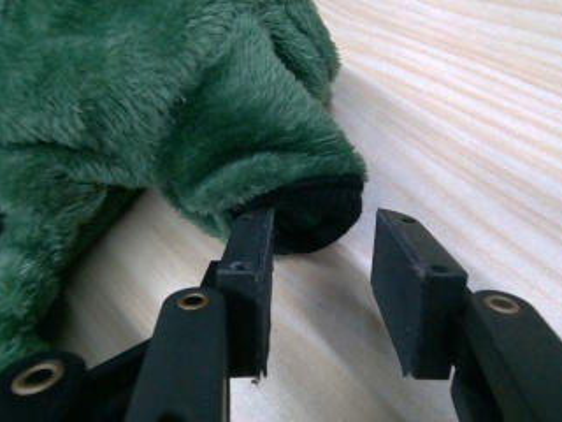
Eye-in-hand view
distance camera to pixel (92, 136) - 0.108 meters
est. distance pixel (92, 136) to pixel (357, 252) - 0.089 meters
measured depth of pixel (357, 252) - 0.130 meters
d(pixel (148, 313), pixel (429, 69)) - 0.145 meters
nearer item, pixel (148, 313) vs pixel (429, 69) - pixel (148, 313)
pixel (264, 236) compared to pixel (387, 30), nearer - pixel (264, 236)
